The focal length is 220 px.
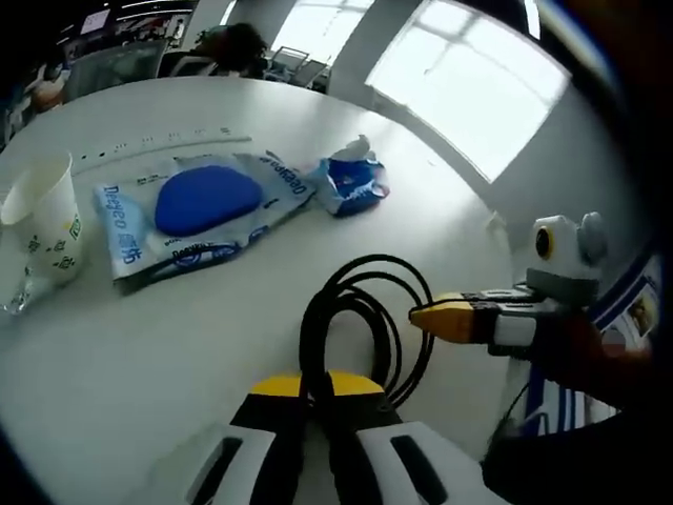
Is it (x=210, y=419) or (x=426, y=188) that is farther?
(x=426, y=188)

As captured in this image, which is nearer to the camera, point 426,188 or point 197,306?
point 197,306

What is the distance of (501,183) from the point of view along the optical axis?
1269 mm

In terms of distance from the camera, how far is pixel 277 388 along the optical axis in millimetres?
88

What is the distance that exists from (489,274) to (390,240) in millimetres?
271

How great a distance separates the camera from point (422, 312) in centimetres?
14.2

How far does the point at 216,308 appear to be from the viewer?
5.59 inches

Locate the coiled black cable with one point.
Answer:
(363, 316)

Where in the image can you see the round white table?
(126,359)

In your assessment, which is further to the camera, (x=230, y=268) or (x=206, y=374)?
(x=230, y=268)

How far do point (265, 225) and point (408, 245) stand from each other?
178mm

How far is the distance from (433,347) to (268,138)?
0.354 meters

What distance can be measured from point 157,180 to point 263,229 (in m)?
0.134

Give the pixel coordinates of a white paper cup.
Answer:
(43,220)

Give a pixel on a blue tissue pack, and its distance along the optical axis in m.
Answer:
(352, 186), 0.272 m

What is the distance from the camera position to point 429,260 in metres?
0.274

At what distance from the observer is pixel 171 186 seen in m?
0.163

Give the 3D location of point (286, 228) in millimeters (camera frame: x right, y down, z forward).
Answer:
(-37, -35, 206)

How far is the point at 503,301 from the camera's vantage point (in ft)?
0.443

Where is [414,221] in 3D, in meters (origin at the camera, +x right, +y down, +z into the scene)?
(0.135, -0.068, 0.314)

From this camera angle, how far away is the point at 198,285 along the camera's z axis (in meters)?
0.144
